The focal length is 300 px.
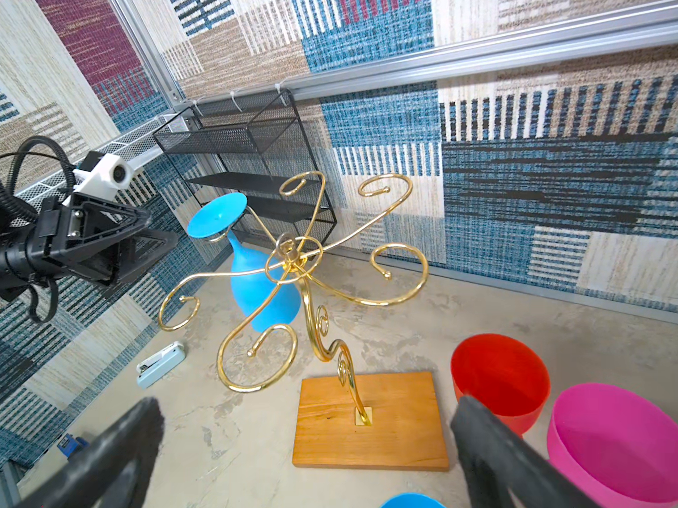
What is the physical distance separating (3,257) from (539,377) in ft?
1.829

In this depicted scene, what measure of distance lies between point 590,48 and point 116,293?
937 millimetres

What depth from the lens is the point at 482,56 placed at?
377mm

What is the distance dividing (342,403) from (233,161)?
61.9cm

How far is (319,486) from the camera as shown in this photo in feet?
1.420

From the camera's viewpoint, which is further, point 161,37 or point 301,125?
point 161,37

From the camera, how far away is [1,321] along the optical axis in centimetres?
53.1

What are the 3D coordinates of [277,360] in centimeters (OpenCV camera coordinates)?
(-12.6, 19.7, 59.4)

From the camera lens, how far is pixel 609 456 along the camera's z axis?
31.6cm

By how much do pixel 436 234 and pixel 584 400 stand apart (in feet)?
1.232

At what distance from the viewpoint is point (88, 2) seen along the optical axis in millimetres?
563

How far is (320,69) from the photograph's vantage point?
52.3 centimetres

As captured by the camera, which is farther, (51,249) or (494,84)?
(494,84)

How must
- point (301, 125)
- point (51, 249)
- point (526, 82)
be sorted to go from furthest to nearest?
point (301, 125)
point (526, 82)
point (51, 249)

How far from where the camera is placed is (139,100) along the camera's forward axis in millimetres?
676

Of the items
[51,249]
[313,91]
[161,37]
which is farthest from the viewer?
[161,37]

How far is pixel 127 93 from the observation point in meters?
0.653

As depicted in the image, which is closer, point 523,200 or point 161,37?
point 523,200

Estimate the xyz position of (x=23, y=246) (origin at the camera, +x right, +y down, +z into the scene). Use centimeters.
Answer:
(-32.6, -0.7, 27.8)

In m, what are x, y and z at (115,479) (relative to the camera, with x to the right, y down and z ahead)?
(-0.055, 0.051, 0.069)

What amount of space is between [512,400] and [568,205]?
29.6 cm

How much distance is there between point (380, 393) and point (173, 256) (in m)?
0.658

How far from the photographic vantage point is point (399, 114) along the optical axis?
518mm
